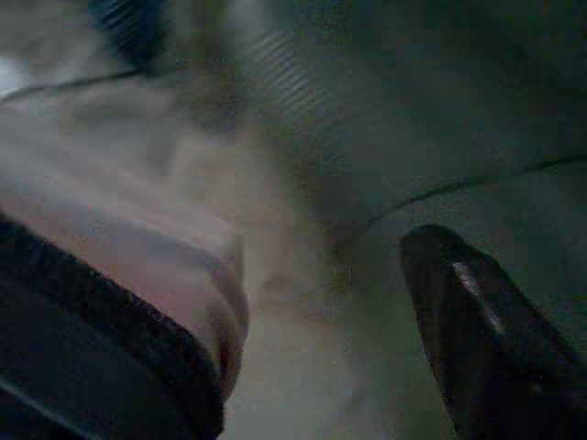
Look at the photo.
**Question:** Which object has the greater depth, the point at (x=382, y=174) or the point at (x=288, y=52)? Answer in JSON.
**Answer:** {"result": "point at (x=288, y=52)"}

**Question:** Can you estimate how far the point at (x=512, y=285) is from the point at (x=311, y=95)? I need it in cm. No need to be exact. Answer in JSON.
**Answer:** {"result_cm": 44}

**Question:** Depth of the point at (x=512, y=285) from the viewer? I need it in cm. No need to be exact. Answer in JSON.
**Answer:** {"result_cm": 7}

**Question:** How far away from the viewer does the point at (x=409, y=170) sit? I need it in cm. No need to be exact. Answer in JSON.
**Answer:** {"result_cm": 39}

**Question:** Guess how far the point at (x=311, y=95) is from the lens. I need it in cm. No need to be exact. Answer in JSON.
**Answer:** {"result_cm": 47}

